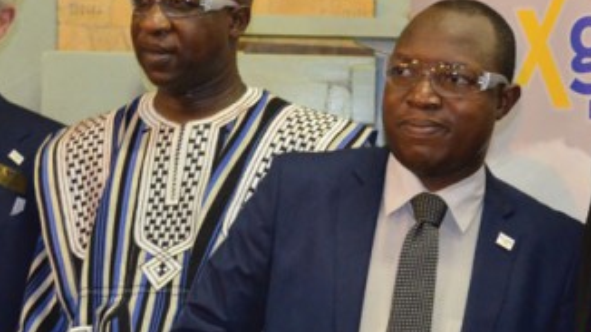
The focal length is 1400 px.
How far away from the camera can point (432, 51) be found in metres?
2.45

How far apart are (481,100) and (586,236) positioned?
31 cm

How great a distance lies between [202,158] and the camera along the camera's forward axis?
2.81m

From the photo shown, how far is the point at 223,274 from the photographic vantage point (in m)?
2.49

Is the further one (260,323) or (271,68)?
(271,68)

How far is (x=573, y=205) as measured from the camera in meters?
3.27

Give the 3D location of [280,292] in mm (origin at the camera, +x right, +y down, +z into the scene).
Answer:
(-27, 221, 2435)

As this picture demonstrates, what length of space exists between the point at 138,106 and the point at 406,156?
2.51ft

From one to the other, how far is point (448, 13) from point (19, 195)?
117cm

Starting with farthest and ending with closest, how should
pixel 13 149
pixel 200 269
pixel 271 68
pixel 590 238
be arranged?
pixel 271 68, pixel 13 149, pixel 200 269, pixel 590 238

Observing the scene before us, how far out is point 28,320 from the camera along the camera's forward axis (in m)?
3.03

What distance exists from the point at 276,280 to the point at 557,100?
1.13m

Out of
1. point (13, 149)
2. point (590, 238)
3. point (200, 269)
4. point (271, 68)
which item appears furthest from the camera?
point (271, 68)

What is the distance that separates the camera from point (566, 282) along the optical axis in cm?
243

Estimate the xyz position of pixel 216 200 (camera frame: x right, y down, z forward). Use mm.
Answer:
(-153, 68, 2759)

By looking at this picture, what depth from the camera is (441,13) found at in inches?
98.0

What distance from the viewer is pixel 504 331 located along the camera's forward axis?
2339mm

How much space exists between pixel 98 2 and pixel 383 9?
98 centimetres

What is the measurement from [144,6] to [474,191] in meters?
0.82

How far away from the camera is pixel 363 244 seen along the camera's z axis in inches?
95.3

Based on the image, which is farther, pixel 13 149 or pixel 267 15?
pixel 267 15

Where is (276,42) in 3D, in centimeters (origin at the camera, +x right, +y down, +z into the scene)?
(-6, -38, 437)

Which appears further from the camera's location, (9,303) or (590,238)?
(9,303)
